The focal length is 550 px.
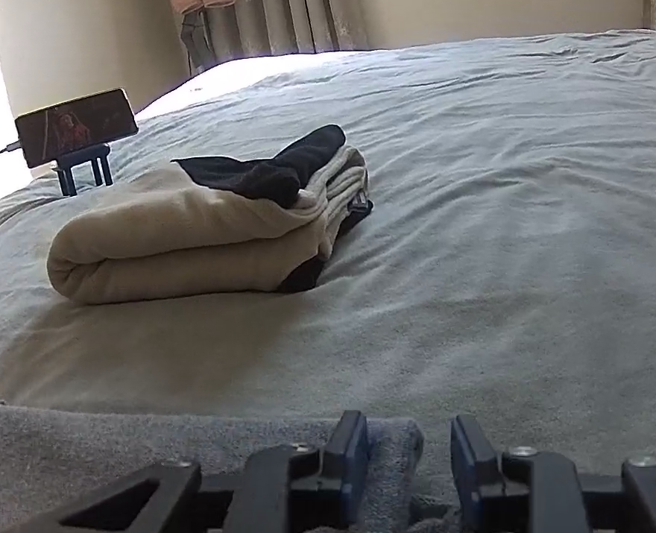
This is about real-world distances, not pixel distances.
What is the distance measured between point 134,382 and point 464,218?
212 mm

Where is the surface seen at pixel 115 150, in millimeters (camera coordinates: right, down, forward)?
(-338, -183, 819)

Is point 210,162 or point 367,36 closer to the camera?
point 210,162

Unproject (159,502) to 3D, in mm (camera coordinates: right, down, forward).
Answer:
(-26, 34, 75)

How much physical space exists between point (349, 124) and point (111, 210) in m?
0.37

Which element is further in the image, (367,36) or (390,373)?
(367,36)

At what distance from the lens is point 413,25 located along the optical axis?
7.199ft

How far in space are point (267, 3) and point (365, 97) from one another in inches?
64.37

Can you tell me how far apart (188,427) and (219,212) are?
149mm

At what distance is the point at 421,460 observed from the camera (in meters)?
0.16

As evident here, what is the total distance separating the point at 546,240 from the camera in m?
0.29

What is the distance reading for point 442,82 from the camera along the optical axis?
0.78 metres

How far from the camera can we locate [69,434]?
0.588ft

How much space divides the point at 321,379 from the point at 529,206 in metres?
0.18

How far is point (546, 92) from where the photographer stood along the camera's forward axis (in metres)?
0.62

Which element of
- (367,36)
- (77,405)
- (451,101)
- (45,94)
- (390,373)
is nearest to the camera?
(390,373)

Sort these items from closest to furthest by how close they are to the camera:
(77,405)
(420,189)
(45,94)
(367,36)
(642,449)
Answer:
(642,449) < (77,405) < (420,189) < (45,94) < (367,36)

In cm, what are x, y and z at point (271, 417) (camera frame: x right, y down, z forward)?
(-2.3, 6.0, 21.6)

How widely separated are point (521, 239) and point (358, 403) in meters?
0.14

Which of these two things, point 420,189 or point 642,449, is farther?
point 420,189

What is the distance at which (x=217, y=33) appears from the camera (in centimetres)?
224.7

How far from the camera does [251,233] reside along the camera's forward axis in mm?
293

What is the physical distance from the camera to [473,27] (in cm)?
213.7
